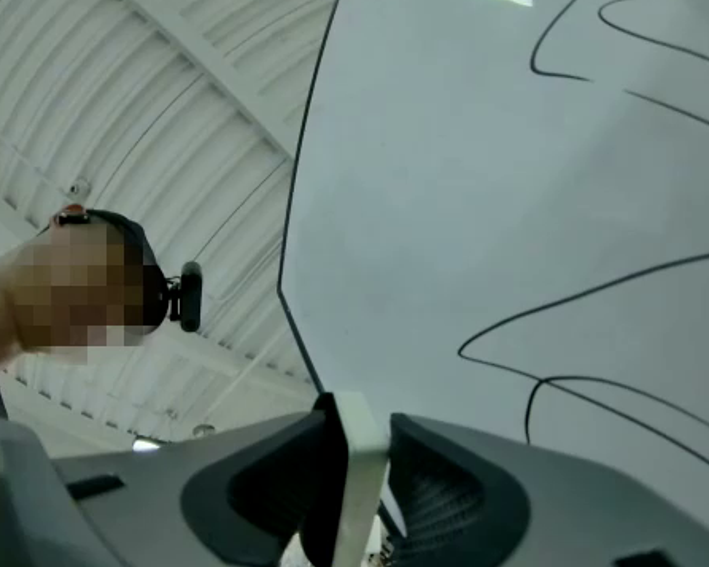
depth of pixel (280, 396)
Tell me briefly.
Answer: About 95.3 in.
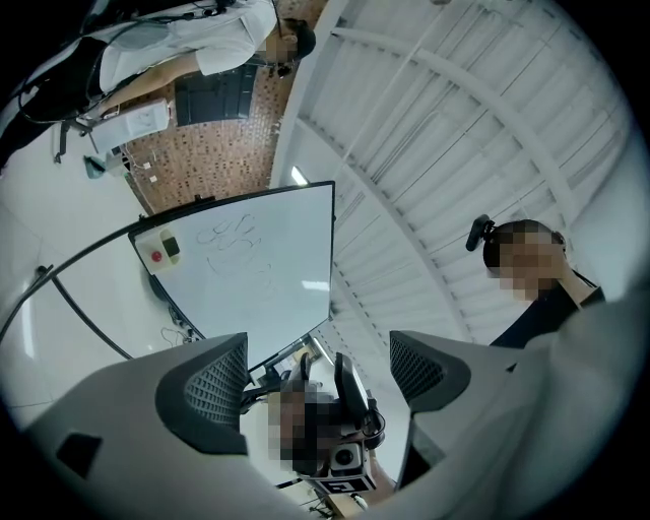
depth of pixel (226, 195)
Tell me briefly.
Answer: About 102.9 in.
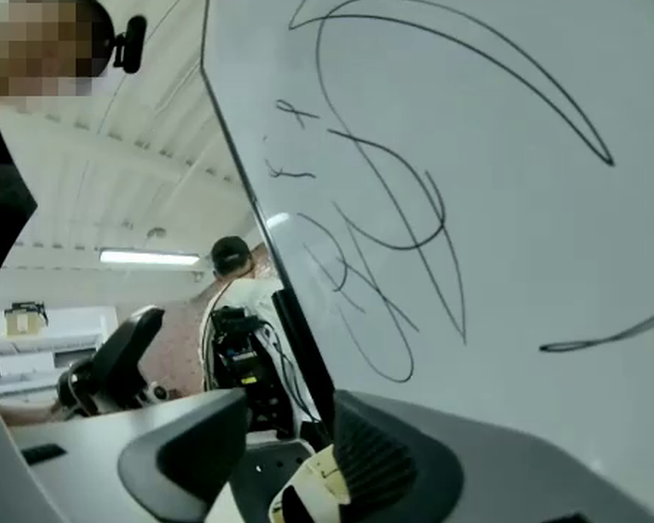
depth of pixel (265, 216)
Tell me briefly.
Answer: About 9.4 in.
